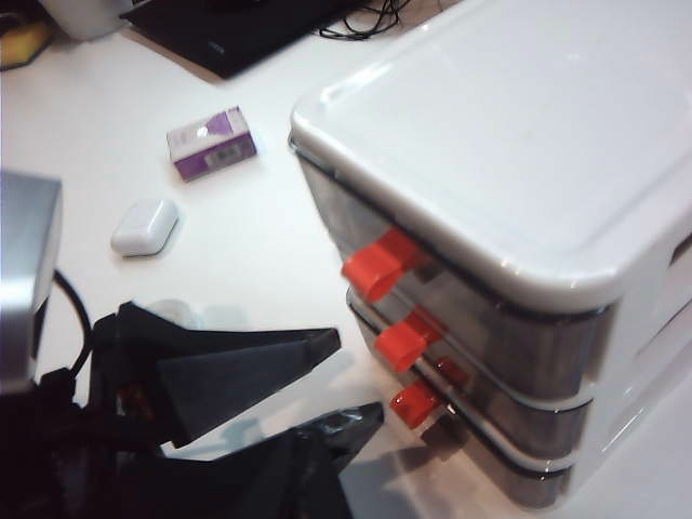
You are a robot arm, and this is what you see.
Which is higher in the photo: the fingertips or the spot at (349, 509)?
the fingertips

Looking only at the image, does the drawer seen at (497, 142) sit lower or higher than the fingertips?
higher

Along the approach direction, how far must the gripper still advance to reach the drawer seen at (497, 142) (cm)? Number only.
8.2

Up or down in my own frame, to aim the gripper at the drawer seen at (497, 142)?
up

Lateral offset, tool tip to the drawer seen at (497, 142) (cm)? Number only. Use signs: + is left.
-5.1

